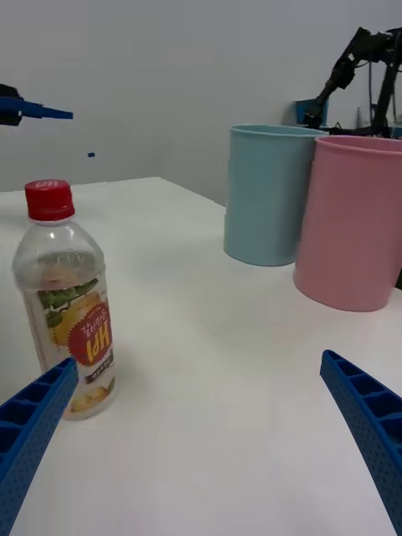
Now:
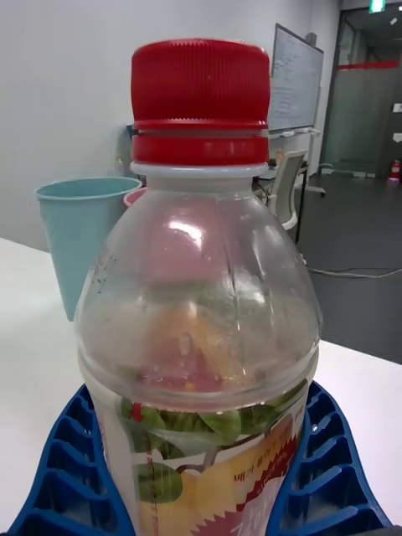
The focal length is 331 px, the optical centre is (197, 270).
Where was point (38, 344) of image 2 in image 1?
[199, 263]
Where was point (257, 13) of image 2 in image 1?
out of view
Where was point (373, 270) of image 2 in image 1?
out of view
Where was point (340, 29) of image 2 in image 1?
out of view
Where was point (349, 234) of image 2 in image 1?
out of view
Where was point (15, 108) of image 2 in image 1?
[200, 73]
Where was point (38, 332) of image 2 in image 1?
[200, 255]
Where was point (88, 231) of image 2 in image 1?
[271, 167]
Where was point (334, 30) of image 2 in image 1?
out of view
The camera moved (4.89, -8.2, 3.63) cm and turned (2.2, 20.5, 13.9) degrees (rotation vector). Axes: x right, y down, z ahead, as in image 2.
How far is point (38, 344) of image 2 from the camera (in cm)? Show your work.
Match in image 1: (199, 263)
Lens distortion: small
Without the rotation = (199, 263) rotated by (-2.2, -20.5, -13.9) degrees = (76, 290)
Parallax in y = 290 - 344 = -54 px
Pixels from centre = 290 - 270 = 20 px
Depth = (focal length * move down - pixels from centre * move ahead) / parallax = (331 * (-8.2) - 20 * 3.63) / (-54) = (-2714.2 - 72.6) / (-54) = -2786.8 / (-54) = 51.6 cm
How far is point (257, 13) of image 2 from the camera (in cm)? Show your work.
Match in image 1: out of view, so can't triangulate
Depth by eye ~ 304.2 cm
